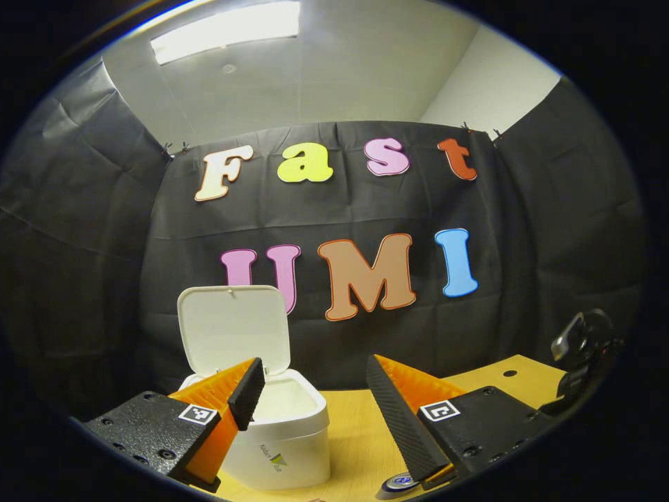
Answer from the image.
How far from the camera would you say the spot at pixel (x=374, y=189) is (cm)? 78.2 centimetres.
Length of the straight line joining the spot at pixel (x=139, y=302) and the spot at pixel (x=483, y=246) (cm)? 136.1 centimetres.
Quick one: the spot at pixel (x=370, y=100) or the spot at pixel (x=483, y=246), which is farther out from the camera? The spot at pixel (x=370, y=100).
How far into the scene is the spot at pixel (x=419, y=218), counting from the camera (cm)? 74.1 centimetres.
Please compute the straight-line distance between the spot at pixel (x=432, y=249) and the spot at pixel (x=272, y=215). [cm] 59.5 centimetres.
Estimate how far from the lens the spot at pixel (x=272, y=215) is. [cm] 77.7 centimetres.
